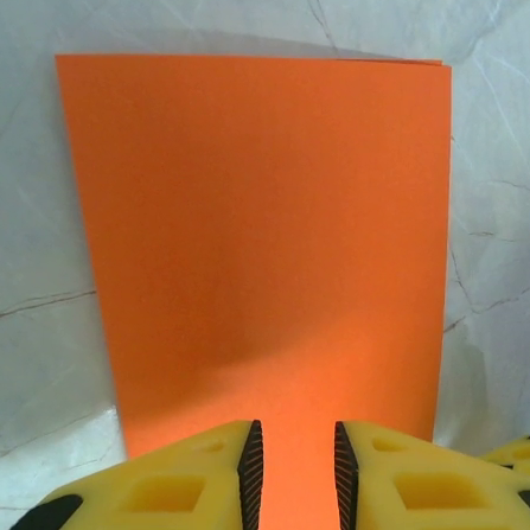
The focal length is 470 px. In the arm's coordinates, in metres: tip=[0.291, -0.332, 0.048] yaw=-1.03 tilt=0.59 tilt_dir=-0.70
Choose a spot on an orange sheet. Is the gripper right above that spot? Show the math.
Orange sheet: at (266, 196)
Going straight down, the gripper lands at: (239, 387)
Offset right in the image: about 0.008 m
Offset up in the image: about 0.046 m
Image right, in the arm's axes = (cos(yaw), sin(yaw)) = (cos(-1.03), sin(-1.03)) = (0.515, -0.857)
Image up, in the arm's axes = (-sin(yaw), cos(yaw)) = (0.857, 0.515)
Move = offset right * image right + offset up * image up = 0.008 * (0.515, -0.857) + 0.046 * (0.857, 0.515) = (0.044, 0.017) m
Target = tip + move = (0.291, -0.332) + (0.044, 0.017) = (0.335, -0.315) m
Distance to move = sqrt(0.044^2 + 0.017^2) = 0.047 m
Lined up (within 0.02 m)? 0.047 >= 0.02, so no
